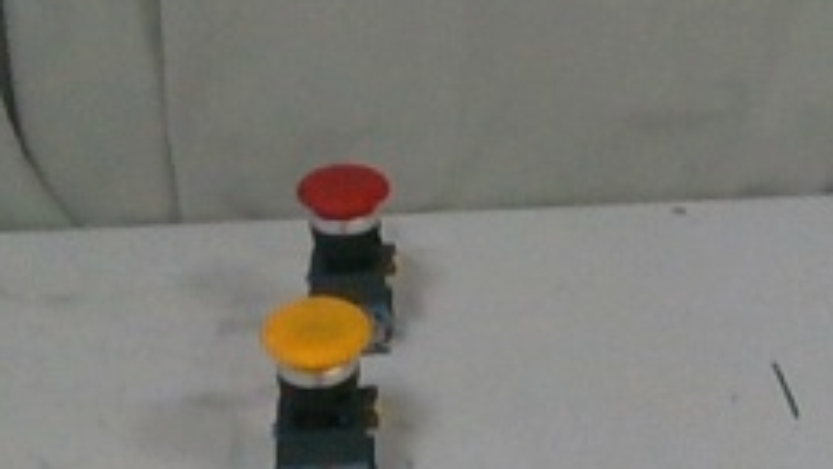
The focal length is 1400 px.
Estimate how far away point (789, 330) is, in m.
0.601
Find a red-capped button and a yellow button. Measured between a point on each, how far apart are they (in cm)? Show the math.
Red-capped button: at (341, 194), depth ≈ 56.5 cm
Yellow button: at (316, 334), depth ≈ 47.7 cm
Offset across the image ≈ 5.2 cm
Depth offset = 56.5 - 47.7 = 8.8 cm
Straight-line distance = sqrt(offset across the image^2 + depth offset^2) = sqrt(5.2^2 + 8.8^2) = 10.2 cm
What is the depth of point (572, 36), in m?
0.637
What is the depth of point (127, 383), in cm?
58.1
